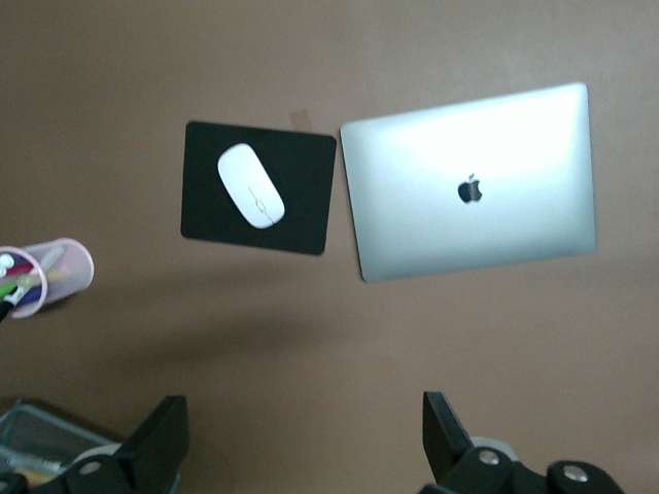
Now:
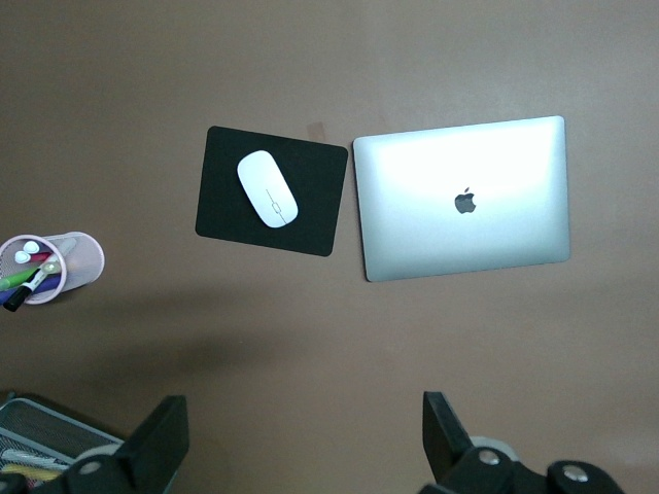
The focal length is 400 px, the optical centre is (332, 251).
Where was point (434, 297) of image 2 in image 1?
[438, 297]
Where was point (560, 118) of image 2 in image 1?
[582, 86]
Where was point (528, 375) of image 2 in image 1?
[550, 380]
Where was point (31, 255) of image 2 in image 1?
[7, 270]
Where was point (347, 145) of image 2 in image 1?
[335, 133]
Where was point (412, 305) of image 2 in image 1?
[415, 305]
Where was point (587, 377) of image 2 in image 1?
[620, 382]
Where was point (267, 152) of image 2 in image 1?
[248, 146]
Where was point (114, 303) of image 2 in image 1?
[107, 310]
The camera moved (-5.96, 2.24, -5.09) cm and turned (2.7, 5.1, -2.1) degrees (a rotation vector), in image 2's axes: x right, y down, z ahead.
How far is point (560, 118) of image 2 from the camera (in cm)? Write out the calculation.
In image 1: (582, 86)
Lens distortion: small
Without the rotation = (582, 86) rotated by (-2.7, -5.1, 2.1) degrees = (536, 123)
Parallax in x = 536 - 560 = -24 px
Pixels from centre = 536 - 332 = 204 px
Depth = (focal length * move right - pixels from centre * move ahead) / parallax = (400 * (-5.96) - 204 * (-5.09)) / (-24) = (-2384 - (-1038.36)) / (-24) = -1345.64 / (-24) = 56.1 cm
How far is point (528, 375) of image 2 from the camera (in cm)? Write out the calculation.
In image 1: (550, 380)
Lens distortion: small
Without the rotation = (550, 380) rotated by (-2.7, -5.1, 2.1) degrees = (504, 402)
Parallax in y = 402 - 375 = 27 px
Pixels from centre = 402 - 251 = 151 px
Depth = (focal length * move down - pixels from centre * move ahead) / parallax = (400 * 2.24 - 151 * (-5.09)) / 27 = (896 - (-768.59)) / 27 = 1664.59 / 27 = 61.7 cm
